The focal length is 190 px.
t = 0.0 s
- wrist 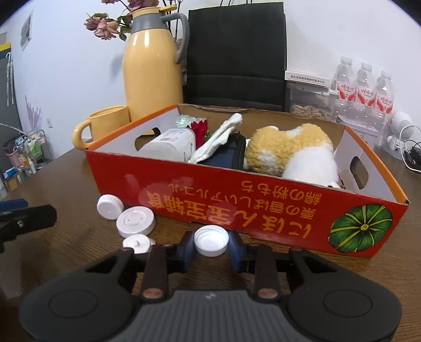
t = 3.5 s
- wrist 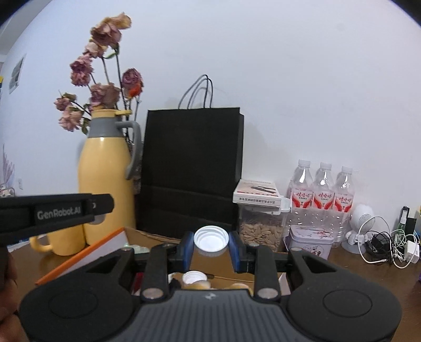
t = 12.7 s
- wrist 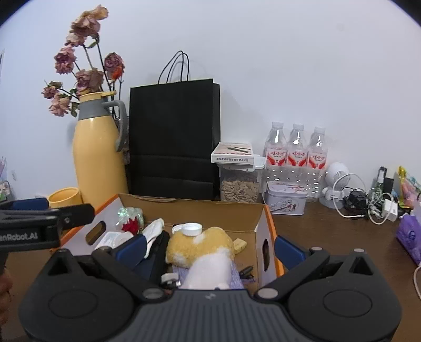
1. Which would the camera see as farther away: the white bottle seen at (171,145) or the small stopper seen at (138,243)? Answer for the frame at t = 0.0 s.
white bottle
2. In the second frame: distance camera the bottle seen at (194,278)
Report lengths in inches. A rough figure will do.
10
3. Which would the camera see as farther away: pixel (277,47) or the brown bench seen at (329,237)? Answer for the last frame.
pixel (277,47)
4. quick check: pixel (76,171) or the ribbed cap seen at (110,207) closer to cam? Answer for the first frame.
ribbed cap seen at (110,207)
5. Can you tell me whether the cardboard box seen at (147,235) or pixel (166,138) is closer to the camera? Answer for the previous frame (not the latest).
cardboard box seen at (147,235)
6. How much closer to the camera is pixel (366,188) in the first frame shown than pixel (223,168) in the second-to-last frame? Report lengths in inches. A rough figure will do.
10
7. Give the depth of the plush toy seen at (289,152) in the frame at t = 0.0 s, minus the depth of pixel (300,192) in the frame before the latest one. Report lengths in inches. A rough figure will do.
-11
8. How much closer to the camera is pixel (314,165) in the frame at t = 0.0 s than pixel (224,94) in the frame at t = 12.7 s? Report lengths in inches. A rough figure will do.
15
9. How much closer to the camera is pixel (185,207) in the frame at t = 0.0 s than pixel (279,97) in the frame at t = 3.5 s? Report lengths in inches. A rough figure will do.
12
